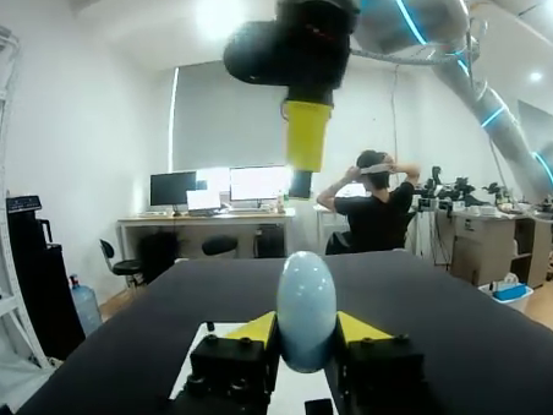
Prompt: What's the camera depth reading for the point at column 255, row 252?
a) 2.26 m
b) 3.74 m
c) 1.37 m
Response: a

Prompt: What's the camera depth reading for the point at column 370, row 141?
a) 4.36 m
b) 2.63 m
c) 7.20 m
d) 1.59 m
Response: b

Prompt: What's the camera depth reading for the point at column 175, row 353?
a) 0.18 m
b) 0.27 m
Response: b

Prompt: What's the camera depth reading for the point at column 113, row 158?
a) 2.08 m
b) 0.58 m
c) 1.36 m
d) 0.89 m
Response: a

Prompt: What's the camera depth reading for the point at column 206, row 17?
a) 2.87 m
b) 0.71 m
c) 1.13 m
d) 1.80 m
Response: d

